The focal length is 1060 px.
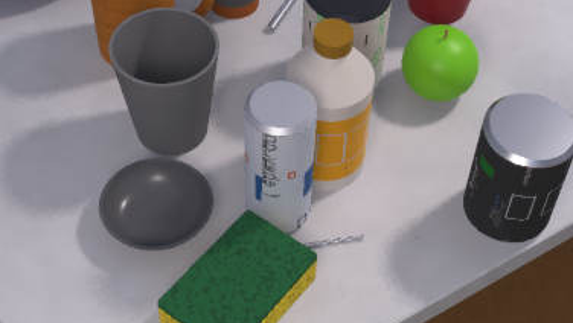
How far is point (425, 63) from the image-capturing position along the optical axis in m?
0.908

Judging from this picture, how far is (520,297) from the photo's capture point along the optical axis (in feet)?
5.369

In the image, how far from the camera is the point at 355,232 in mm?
863

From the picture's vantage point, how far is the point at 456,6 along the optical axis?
99.1cm

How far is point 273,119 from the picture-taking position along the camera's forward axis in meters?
0.760

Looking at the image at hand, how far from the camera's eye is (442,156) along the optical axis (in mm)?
914

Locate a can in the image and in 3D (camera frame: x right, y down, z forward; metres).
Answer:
(279,153), at (-0.005, -0.006, 0.772)

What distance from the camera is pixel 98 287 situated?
828 mm

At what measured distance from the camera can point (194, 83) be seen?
0.829 m
